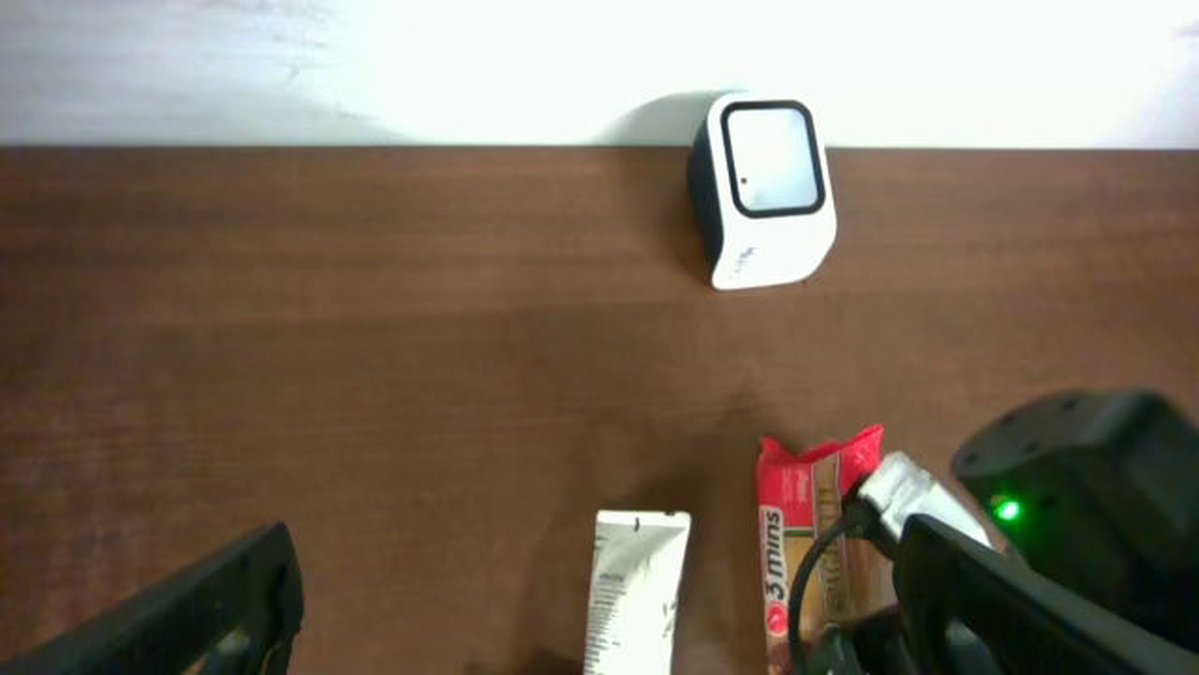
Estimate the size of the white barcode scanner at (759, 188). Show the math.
Real size ~ 14.6 cm
Edges: (741, 94), (779, 283)
Apparent size = sqrt((779 - 741)**2 + (283 - 94)**2) = 193 px
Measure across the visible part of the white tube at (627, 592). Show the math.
Real size ~ 4.8 cm
Edges: (590, 589), (676, 597)
Apparent size = sqrt((676 - 590)**2 + (597 - 589)**2) = 86 px
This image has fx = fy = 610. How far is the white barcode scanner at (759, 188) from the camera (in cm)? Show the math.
Distance from the camera = focal length * real size / apparent size = 610 * 14.6 / 193 = 46.1 cm
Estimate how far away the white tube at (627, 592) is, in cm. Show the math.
Distance from the camera = focal length * real size / apparent size = 610 * 4.8 / 86 = 34.0 cm
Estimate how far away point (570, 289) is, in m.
0.463
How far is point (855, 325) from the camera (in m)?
0.492
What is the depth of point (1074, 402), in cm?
22.5
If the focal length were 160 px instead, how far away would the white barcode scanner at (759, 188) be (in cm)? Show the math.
Distance from the camera = focal length * real size / apparent size = 160 * 14.6 / 193 = 12.1 cm
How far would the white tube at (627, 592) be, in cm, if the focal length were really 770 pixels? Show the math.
Distance from the camera = focal length * real size / apparent size = 770 * 4.8 / 86 = 43.0 cm
